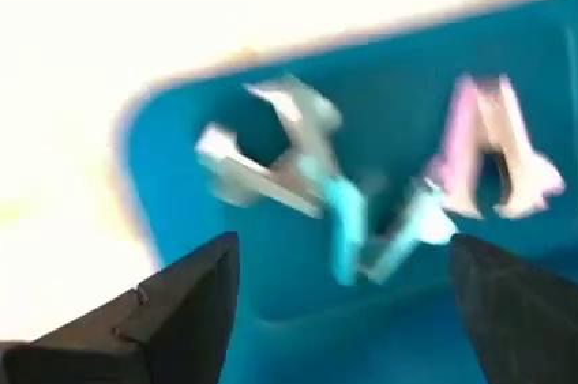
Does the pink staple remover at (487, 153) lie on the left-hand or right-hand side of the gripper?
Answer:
From what I can see, right.
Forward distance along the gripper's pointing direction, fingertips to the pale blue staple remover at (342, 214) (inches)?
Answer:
2.2 in from the fingertips.
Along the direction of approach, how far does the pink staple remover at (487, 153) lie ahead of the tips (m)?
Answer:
That'd be 0.085 m.
